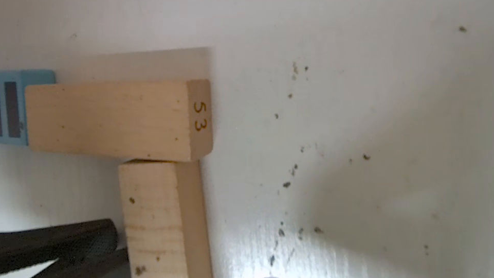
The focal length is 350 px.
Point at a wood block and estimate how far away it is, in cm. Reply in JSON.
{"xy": [123, 120], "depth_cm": 12.1}
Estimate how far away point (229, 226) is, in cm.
12.9
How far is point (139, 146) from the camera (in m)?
0.12
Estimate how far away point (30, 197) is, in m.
0.16
